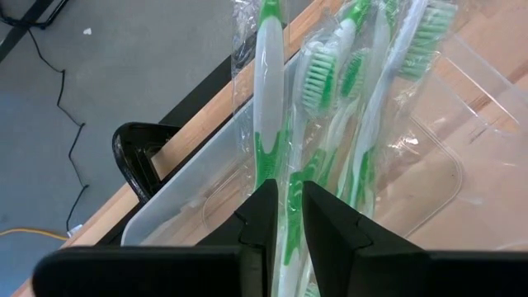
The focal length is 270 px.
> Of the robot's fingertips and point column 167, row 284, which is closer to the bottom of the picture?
point column 167, row 284
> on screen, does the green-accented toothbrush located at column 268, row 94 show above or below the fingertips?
above
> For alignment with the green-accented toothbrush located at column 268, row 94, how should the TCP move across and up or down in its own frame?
left 0.9 cm / up 3.8 cm
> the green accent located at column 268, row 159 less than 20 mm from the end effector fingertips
no
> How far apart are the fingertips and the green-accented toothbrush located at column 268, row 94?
4.6 cm
